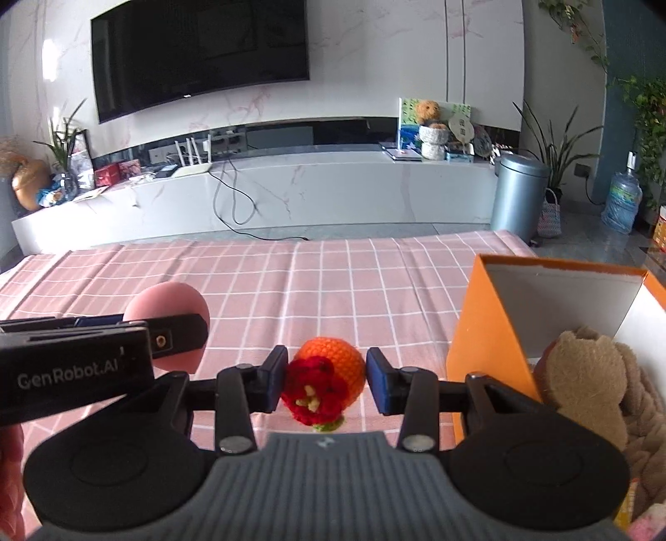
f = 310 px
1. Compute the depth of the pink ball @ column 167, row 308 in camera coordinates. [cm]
14.0 centimetres.
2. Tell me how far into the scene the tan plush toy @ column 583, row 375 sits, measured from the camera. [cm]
15.1 centimetres.
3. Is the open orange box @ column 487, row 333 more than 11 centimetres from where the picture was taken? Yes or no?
Yes.
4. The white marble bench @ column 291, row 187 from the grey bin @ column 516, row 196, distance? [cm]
101.7 centimetres.
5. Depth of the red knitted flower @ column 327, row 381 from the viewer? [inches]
5.0 inches.
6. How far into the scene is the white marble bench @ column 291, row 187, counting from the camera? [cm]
138.0 centimetres.
